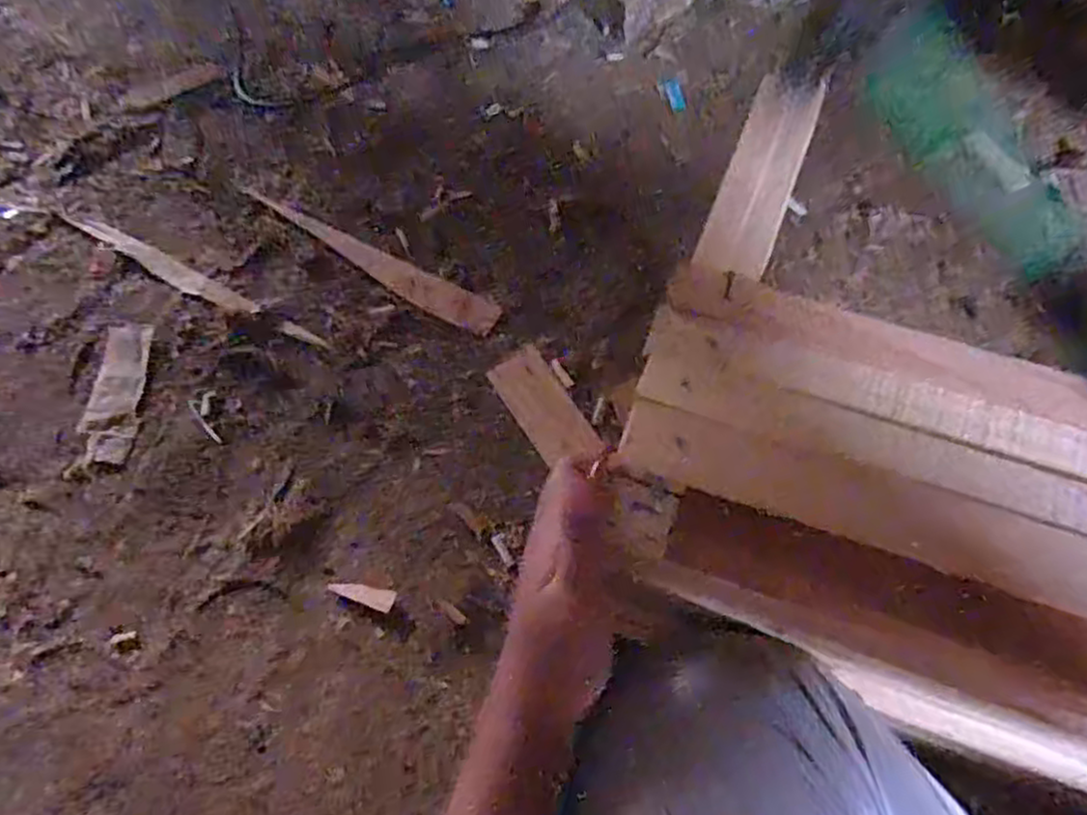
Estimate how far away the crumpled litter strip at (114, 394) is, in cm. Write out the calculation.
Edge pixels: (125, 324), (101, 464)
Actual size: about 13.7 cm
Apparent size = sqrt((125 - 101)^2 + (464 - 324)^2) = 142 px
Focal length: about 750 px
Distance from the camera = focal length * actual size / apparent size = 750 * 13.7 / 142 = 72.4 cm
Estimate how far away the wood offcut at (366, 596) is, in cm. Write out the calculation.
Edge pixels: (327, 589), (395, 602)
Actual size: about 5.9 cm
Apparent size = sqrt((395 - 327)^2 + (602 - 589)^2) = 69 px
Distance from the camera = focal length * actual size / apparent size = 750 * 5.9 / 69 = 64.1 cm
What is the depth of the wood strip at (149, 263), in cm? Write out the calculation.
Edge pixels: (70, 214), (248, 314)
Actual size: about 21.5 cm
Apparent size = sqrt((248 - 70)^2 + (314 - 214)^2) = 204 px
Distance from the camera = focal length * actual size / apparent size = 750 * 21.5 / 204 = 79.0 cm
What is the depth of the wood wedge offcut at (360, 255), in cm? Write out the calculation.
Edge pixels: (242, 190), (502, 312)
Actual size: about 30.1 cm
Apparent size = sqrt((502 - 242)^2 + (312 - 190)^2) = 287 px
Distance from the camera = focal length * actual size / apparent size = 750 * 30.1 / 287 = 78.7 cm
